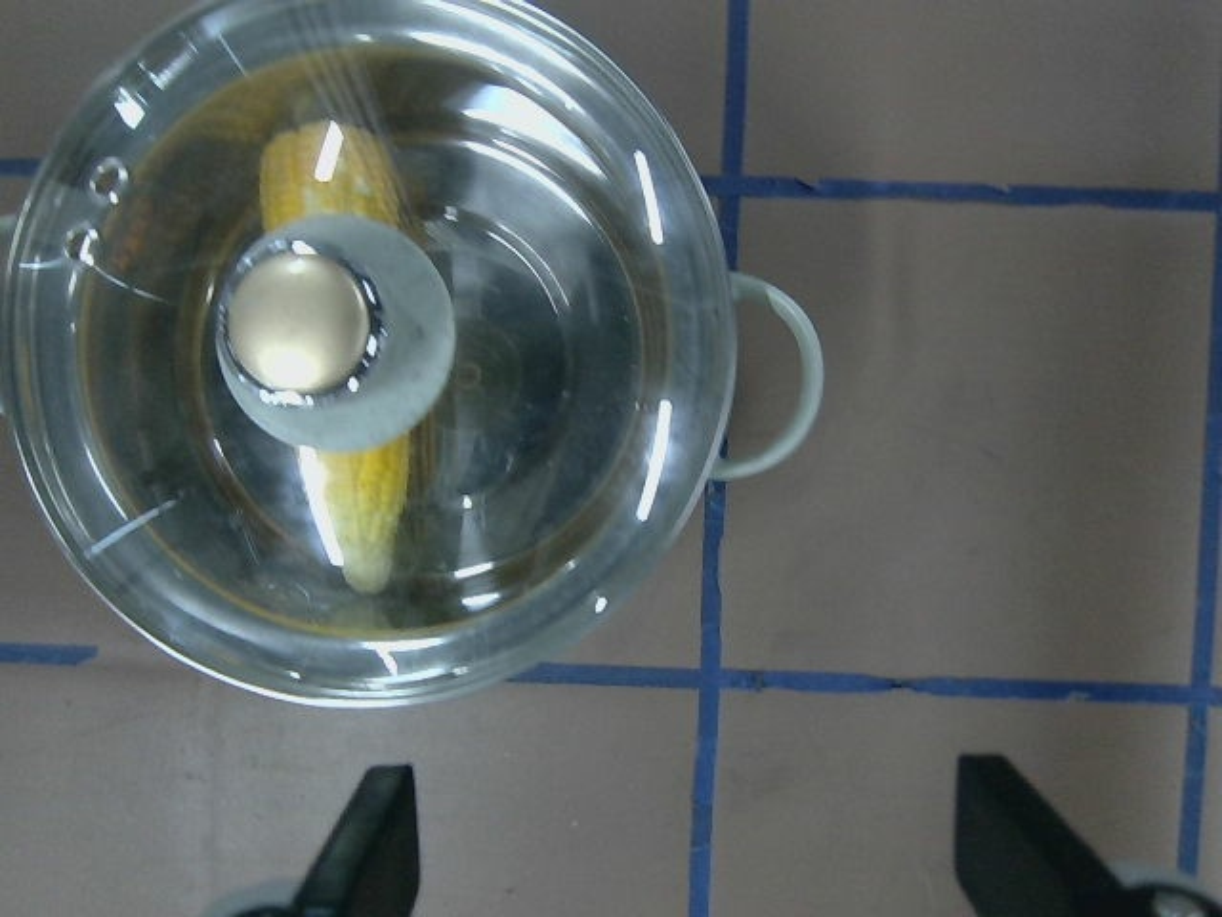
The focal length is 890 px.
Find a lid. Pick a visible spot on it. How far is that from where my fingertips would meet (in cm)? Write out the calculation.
Where the fingertips would meet: at (680, 778), depth: about 16.0 cm
Lid: at (556, 342), depth: about 38.2 cm
Forward = object depth - fingertip depth = 38.2 - 16.0 = 22.2 cm
Right of the fingertips: about -3.7 cm
Down from the fingertips: about -10.7 cm
Total distance = sqrt(forward^2 + right^2 + down^2) = sqrt(22.2^2 + (-3.7)^2 + (-10.7)^2) = 24.9 cm
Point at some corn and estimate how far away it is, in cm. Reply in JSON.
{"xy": [365, 507], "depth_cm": 32.5}
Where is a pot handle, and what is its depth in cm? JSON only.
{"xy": [781, 373], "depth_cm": 42.1}
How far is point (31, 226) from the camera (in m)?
0.29
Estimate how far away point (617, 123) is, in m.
0.30
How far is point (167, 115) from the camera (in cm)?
30.6
